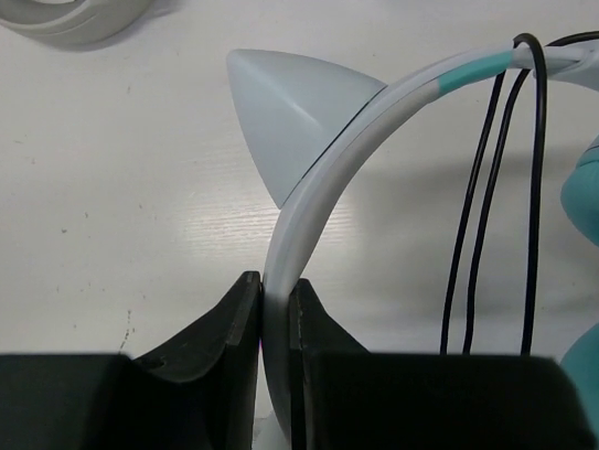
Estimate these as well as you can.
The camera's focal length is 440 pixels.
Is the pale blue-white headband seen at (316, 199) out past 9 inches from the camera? no
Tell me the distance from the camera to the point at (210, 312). 4.2 inches
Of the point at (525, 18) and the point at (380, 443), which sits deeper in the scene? the point at (525, 18)
